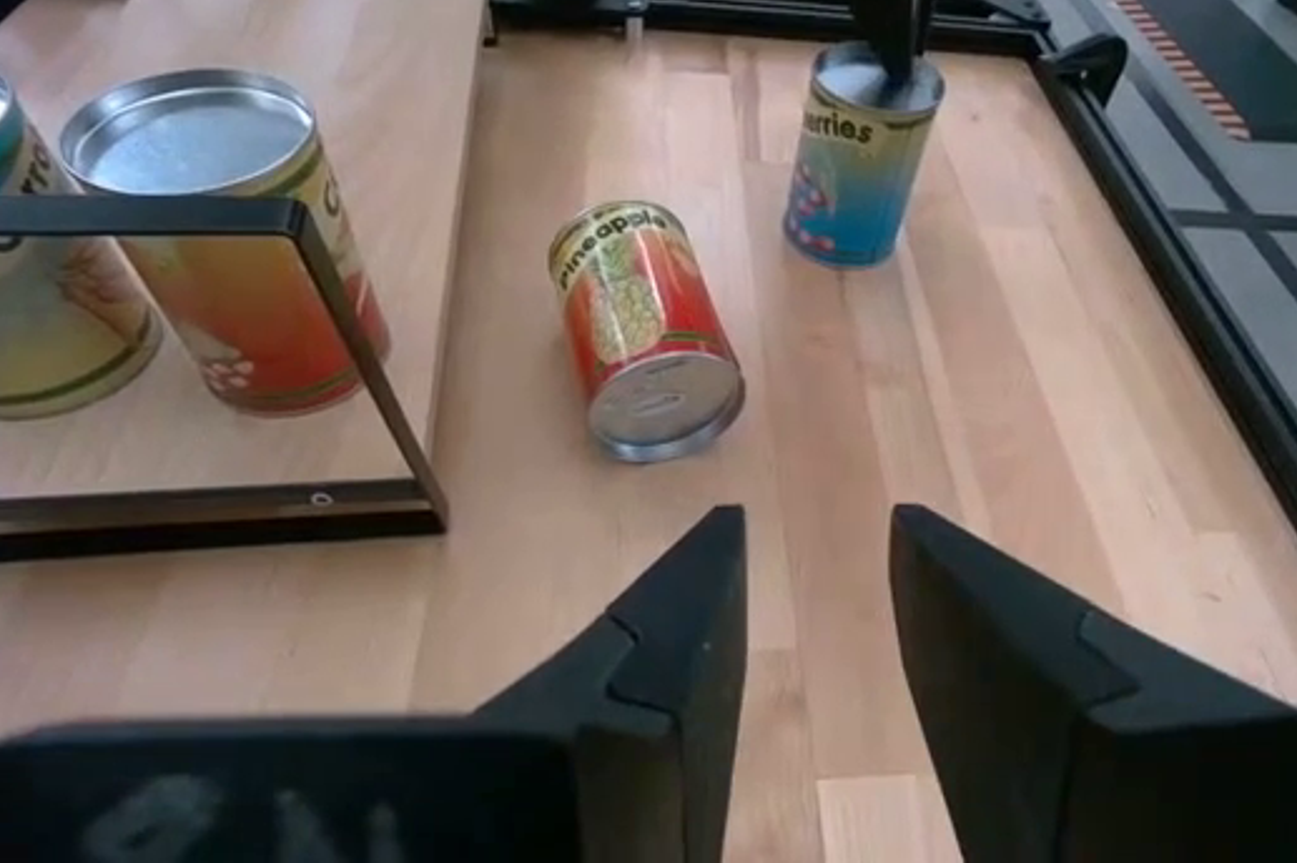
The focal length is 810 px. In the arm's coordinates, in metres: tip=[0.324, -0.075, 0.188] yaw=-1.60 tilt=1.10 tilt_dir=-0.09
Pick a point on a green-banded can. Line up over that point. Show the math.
Green-banded can: pixel (56, 322)
Spot straight below the gripper: below the picture
Offset right in the picture ~ -0.232 m
Offset up in the picture ~ 0.139 m
Picture right, in the arm's axes = (cos(yaw), sin(yaw)) = (cos(-1.60), sin(-1.60)) = (-0.029, -1.000)
Picture up, in the arm's axes = (-sin(yaw), cos(yaw)) = (1.000, -0.029)
Move = offset right * picture right + offset up * picture up = -0.232 * (-0.029, -1.000) + 0.139 * (1.000, -0.029) = (0.146, 0.228) m
Target = tip + move = (0.324, -0.075) + (0.146, 0.228) = (0.470, 0.153) m
Distance to move = sqrt(0.146**2 + 0.228**2) = 0.271 m
Lined up before moving (within 0.02 m)? 0.271 >= 0.02, so no
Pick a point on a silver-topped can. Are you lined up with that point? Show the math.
Silver-topped can: pixel (869, 114)
Spot straight below the gripper: below the picture
Offset right in the picture ~ 0.053 m
Offset up in the picture ~ 0.302 m
Picture right, in the arm's axes = (cos(yaw), sin(yaw)) = (cos(-1.60), sin(-1.60)) = (-0.029, -1.000)
Picture up, in the arm's axes = (-sin(yaw), cos(yaw)) = (1.000, -0.029)
Move = offset right * picture right + offset up * picture up = 0.053 * (-0.029, -1.000) + 0.302 * (1.000, -0.029) = (0.300, -0.062) m
Target = tip + move = (0.324, -0.075) + (0.300, -0.062) = (0.624, -0.137) m
Distance to move = sqrt(0.300**2 + (-0.062)**2) = 0.306 m
Lined up (within 0.02 m)? 0.306 >= 0.02, so no
